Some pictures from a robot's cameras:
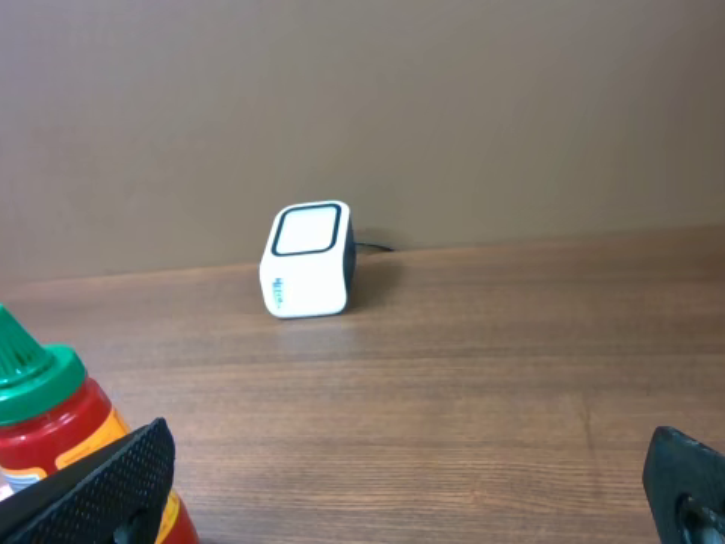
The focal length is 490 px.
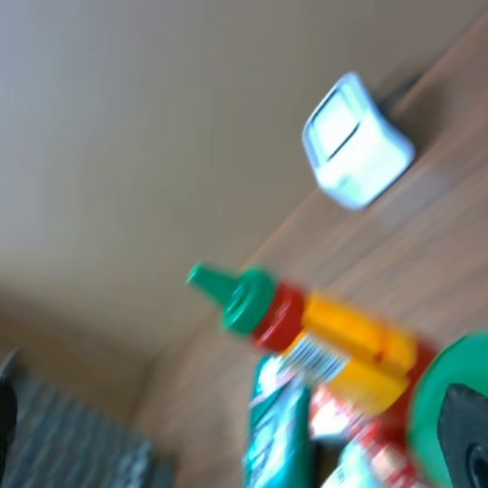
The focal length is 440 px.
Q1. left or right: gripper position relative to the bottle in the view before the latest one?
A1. right

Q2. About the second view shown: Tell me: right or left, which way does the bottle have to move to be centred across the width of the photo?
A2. left

